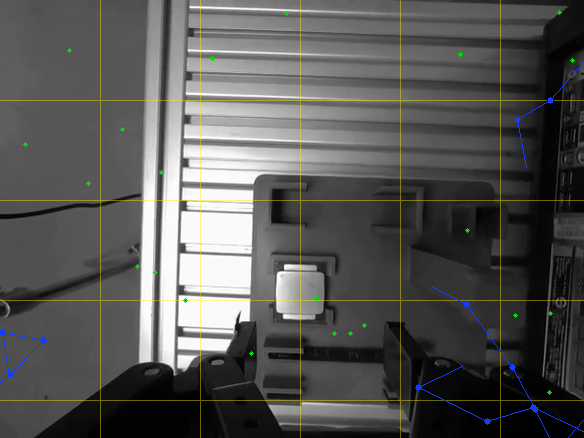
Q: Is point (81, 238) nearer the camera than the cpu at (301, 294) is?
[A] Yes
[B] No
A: [B]
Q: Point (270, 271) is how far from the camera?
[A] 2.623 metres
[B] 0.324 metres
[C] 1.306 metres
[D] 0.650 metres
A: [B]
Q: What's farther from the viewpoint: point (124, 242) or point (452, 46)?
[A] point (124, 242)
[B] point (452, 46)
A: [A]
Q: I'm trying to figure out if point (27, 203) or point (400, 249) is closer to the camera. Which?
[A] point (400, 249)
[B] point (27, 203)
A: [A]
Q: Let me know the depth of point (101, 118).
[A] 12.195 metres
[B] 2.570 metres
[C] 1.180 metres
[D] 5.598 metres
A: [C]
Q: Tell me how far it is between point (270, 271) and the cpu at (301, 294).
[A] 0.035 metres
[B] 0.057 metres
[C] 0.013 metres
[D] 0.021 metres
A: [A]
